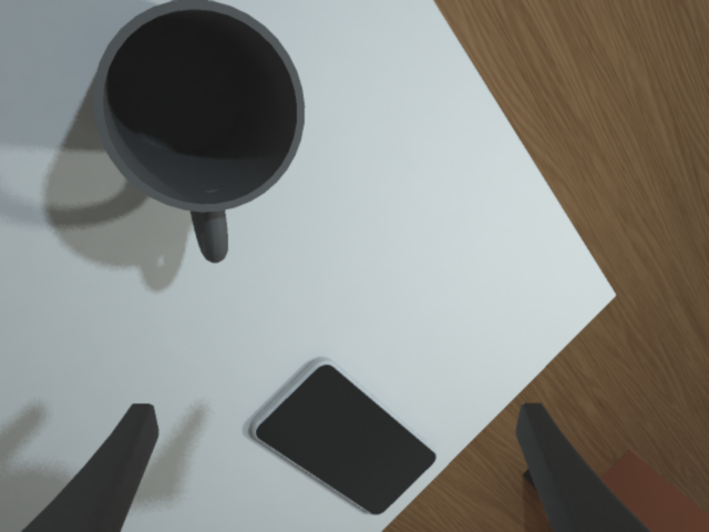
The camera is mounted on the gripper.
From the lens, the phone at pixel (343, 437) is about 40.3 centimeters away.
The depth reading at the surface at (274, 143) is 22.5 centimeters.
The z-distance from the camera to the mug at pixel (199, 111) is 28.8 centimeters.
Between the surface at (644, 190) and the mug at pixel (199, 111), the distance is 135.3 centimeters.
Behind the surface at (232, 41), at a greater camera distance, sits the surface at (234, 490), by 13.8 centimeters.
